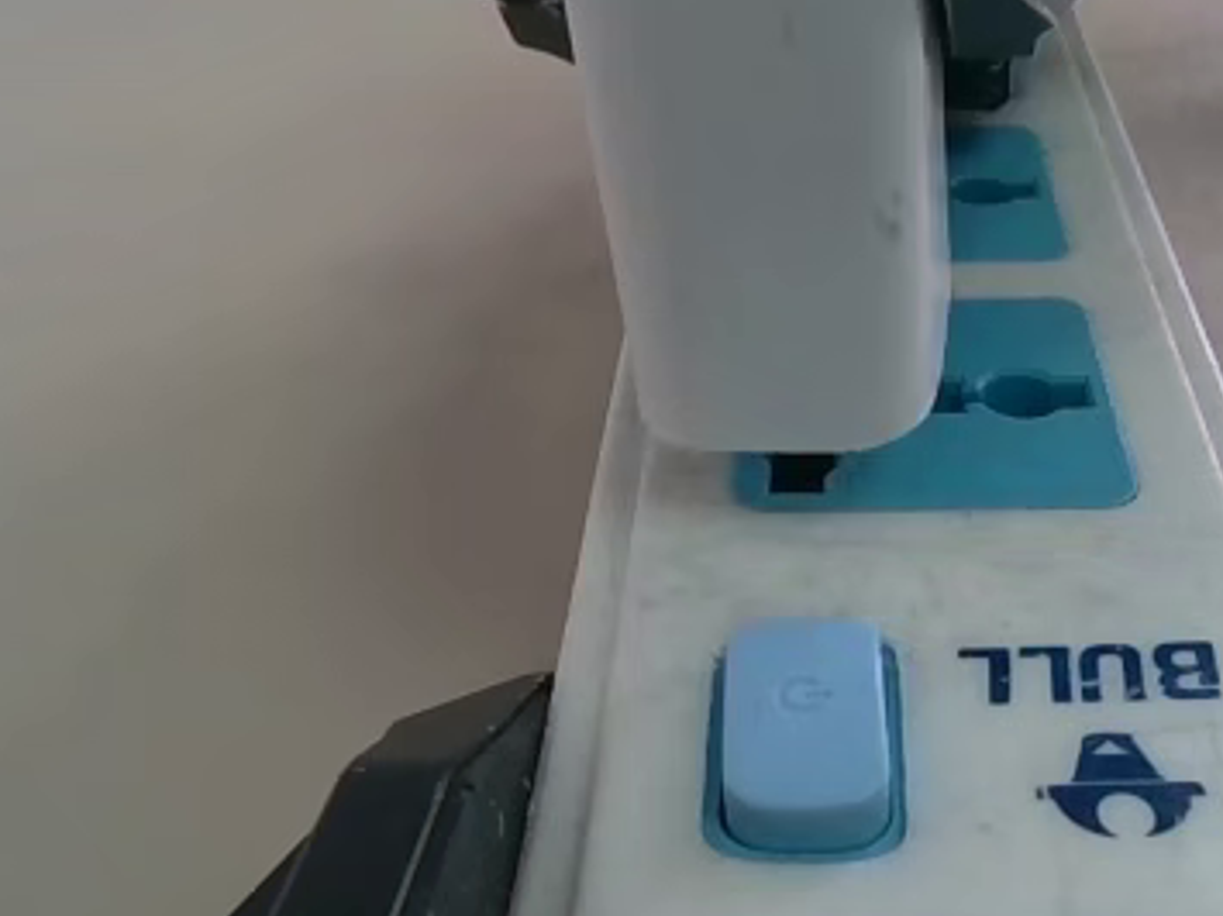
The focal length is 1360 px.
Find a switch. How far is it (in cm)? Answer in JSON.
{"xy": [811, 786], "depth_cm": 8.5}
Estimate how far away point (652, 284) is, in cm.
9.7
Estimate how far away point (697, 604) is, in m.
0.102
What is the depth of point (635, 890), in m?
0.083
